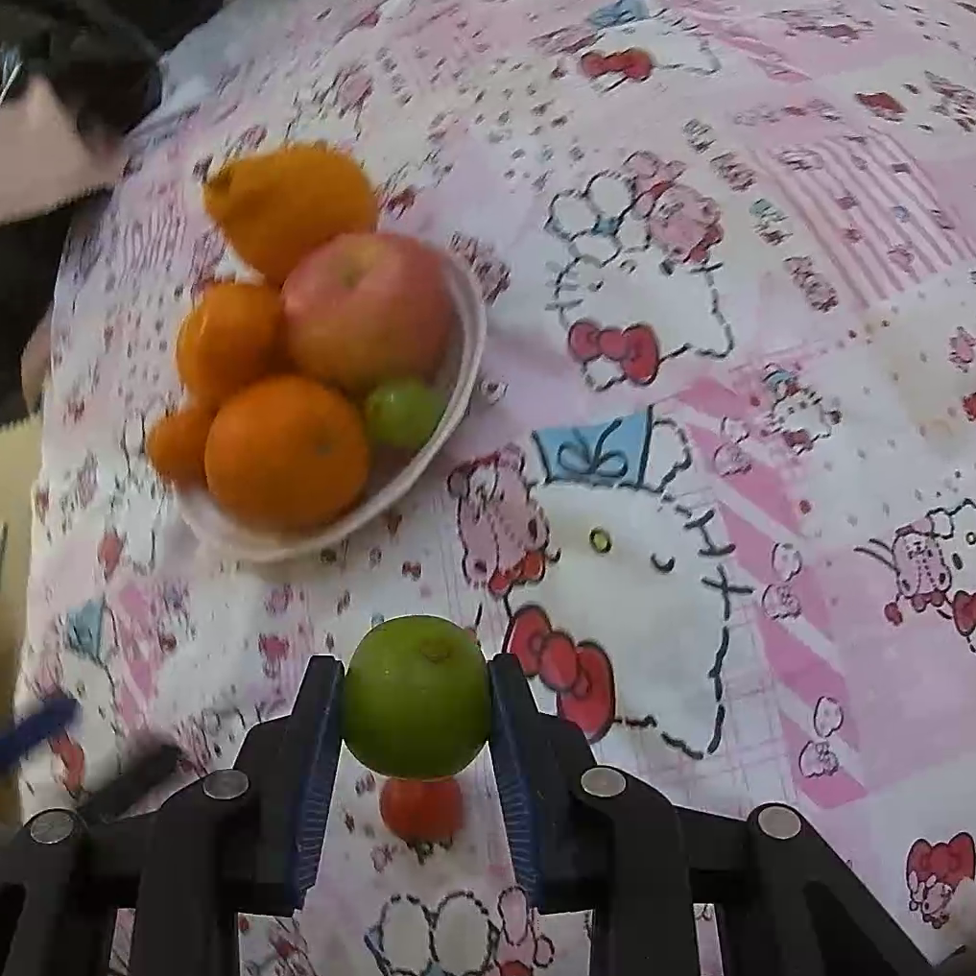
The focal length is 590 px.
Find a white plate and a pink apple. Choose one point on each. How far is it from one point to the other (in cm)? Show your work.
White plate: at (463, 366), depth ≈ 25.7 cm
Pink apple: at (367, 308), depth ≈ 24.0 cm
Gap across the image ≈ 4.7 cm
Depth gap = 25.7 - 24.0 = 1.7 cm
Straight-line distance = √(gap across the image² + depth gap²) = √(4.7² + 1.7²) = 5.0 cm
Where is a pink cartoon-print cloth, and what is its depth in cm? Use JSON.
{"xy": [870, 385], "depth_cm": 17.3}
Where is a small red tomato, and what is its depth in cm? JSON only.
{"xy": [421, 809], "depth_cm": 19.7}
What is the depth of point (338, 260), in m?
0.253
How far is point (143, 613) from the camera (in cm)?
32.6
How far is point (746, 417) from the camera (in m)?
0.200
